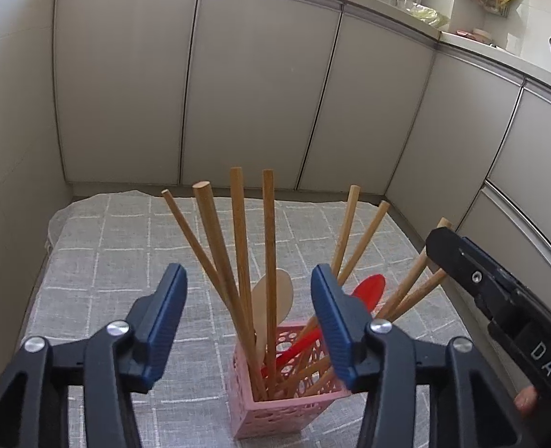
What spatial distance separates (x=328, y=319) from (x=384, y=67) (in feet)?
2.98

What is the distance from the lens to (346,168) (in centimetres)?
98.3

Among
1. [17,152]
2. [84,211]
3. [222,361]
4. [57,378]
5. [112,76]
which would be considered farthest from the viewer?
[112,76]

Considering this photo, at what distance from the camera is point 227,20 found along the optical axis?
0.59m

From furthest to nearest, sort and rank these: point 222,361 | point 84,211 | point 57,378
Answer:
point 84,211, point 222,361, point 57,378

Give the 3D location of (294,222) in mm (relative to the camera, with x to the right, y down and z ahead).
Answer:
(30, -2, 470)

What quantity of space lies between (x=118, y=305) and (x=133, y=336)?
0.883 feet

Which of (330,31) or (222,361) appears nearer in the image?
(222,361)

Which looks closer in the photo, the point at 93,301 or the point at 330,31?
the point at 93,301

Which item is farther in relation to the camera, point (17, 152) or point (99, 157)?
point (99, 157)

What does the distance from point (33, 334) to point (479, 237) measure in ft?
3.17

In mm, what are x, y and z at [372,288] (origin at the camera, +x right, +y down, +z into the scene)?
(55, 37, 159)

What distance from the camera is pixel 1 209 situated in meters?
0.39

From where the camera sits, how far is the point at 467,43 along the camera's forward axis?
0.62 m

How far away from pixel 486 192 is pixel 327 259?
1.922 feet

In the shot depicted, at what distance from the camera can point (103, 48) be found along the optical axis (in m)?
0.54

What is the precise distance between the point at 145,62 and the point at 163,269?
552 mm

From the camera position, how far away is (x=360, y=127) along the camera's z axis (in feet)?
2.92

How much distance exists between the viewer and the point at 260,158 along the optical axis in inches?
34.38

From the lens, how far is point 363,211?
1.776 feet

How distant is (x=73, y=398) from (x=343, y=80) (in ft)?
2.97

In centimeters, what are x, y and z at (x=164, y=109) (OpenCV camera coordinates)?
(-29.2, -29.9, 69.7)

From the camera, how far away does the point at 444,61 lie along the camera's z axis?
74.0 centimetres
